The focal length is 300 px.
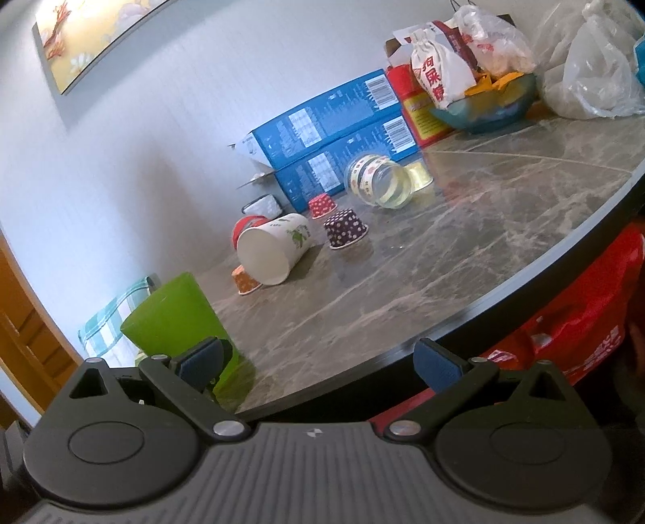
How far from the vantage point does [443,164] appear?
412 mm

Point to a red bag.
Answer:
(564, 335)

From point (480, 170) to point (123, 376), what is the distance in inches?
15.08

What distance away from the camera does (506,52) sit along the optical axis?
13.27 inches

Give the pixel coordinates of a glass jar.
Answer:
[379, 181]

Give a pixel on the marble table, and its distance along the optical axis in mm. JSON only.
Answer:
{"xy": [464, 242], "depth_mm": 209}

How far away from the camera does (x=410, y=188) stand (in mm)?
339

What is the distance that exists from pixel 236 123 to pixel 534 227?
0.825 m

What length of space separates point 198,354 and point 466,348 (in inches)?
5.12

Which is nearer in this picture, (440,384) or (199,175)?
(440,384)

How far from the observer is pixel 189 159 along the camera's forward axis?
0.808m

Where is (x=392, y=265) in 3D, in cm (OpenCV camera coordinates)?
(6.0, -0.2, 23.9)

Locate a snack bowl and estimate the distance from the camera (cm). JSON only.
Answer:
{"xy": [484, 109], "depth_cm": 39.9}

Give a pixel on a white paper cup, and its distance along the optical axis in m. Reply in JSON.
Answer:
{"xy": [274, 252], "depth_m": 0.319}

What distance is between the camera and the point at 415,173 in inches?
14.25

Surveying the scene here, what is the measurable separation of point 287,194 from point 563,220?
0.535 metres

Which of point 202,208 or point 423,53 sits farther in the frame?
point 202,208

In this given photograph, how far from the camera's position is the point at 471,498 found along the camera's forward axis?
3.4 cm

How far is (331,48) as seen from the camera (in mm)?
723

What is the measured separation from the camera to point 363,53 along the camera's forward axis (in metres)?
0.733

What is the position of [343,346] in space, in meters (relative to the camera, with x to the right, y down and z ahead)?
(0.016, 0.049, 0.184)

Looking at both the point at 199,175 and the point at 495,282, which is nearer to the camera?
the point at 495,282
